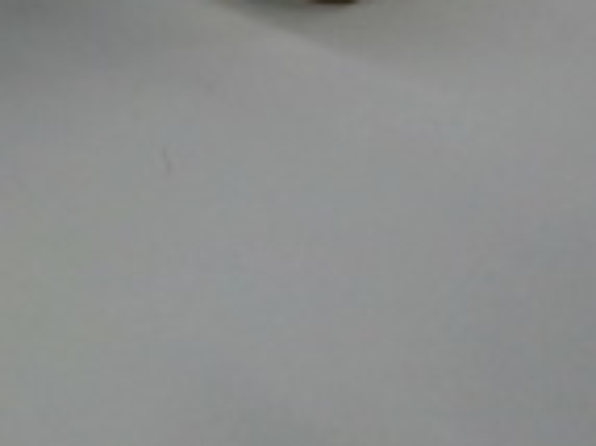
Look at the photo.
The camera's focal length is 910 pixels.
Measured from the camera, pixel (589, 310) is 7.5 inches away.
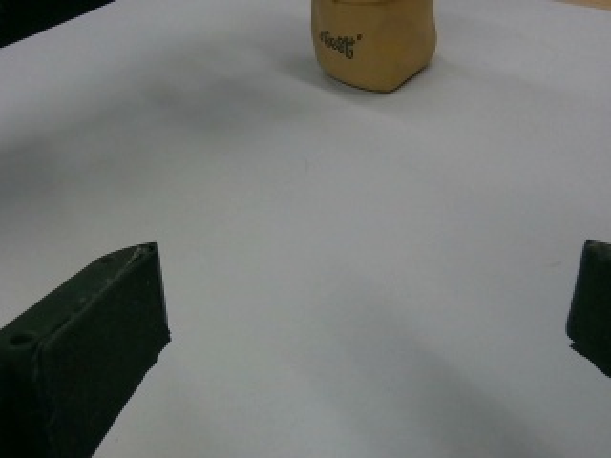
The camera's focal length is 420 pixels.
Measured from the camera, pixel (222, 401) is 6.3 inches away.
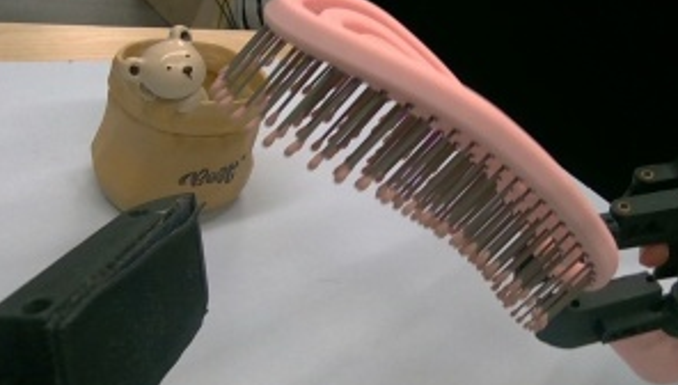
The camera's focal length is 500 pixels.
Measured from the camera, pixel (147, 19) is 73.3 inches away.
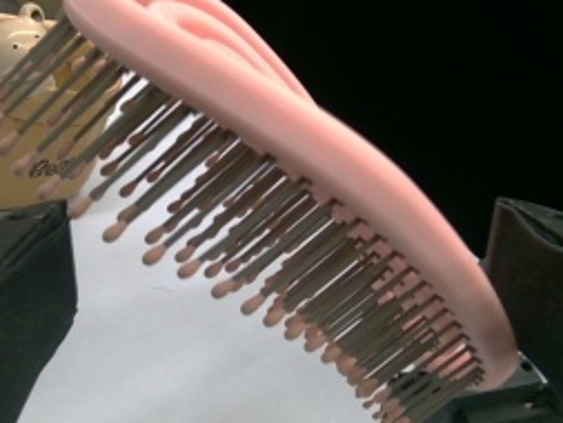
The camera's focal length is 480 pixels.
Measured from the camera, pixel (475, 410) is 5.6 inches away.
